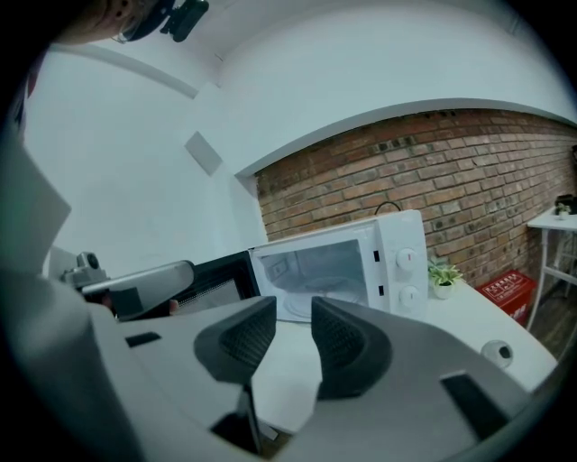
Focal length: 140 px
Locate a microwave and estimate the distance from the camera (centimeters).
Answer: (397,261), 20.4 centimetres
